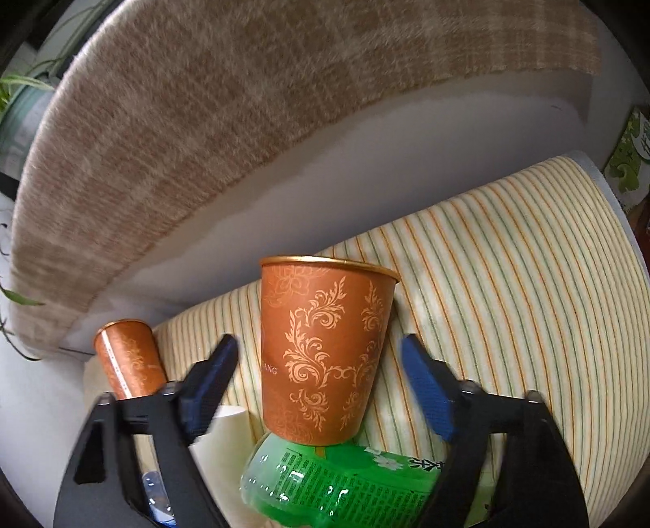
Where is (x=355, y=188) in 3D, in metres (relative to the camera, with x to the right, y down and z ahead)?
(0.025, -0.060, 0.176)

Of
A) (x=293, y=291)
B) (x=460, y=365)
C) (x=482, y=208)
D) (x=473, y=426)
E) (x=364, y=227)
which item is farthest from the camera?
(x=364, y=227)

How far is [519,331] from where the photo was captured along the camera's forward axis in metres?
0.110

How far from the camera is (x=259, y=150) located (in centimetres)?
12.7

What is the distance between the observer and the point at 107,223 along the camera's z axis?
126mm

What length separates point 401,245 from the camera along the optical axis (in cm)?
15.7

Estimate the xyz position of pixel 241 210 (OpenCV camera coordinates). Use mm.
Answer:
(-56, -42, 168)

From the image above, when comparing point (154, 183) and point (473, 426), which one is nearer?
point (473, 426)

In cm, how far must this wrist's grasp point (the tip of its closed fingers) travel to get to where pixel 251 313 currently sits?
7.8

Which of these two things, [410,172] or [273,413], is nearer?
[273,413]

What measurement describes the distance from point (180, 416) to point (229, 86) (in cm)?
13.4

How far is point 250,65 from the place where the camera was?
3.17 inches

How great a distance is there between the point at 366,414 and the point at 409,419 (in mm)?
27

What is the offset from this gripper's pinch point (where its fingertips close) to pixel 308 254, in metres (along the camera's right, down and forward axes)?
(-0.011, -0.049, 0.071)

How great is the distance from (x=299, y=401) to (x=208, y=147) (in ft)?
0.436

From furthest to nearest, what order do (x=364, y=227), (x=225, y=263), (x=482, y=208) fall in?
(x=225, y=263) > (x=364, y=227) > (x=482, y=208)

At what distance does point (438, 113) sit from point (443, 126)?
1.2 cm

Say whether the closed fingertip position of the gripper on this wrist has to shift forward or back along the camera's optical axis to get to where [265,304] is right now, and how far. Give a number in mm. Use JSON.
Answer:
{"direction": "back", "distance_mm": 19}

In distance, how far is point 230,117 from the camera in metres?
0.102

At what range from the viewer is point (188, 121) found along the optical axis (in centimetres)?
9.5

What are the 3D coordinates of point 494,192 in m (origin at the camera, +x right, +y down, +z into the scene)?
(0.124, -0.056, 0.141)

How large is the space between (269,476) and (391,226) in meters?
0.163

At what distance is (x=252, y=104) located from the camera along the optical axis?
0.100 m

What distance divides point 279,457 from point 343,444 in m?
0.032

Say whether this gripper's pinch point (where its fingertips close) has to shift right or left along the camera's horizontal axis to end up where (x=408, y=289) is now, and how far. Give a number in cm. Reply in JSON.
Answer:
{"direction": "right", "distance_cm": 5.2}

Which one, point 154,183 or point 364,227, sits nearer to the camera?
point 154,183

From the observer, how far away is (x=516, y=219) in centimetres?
12.9
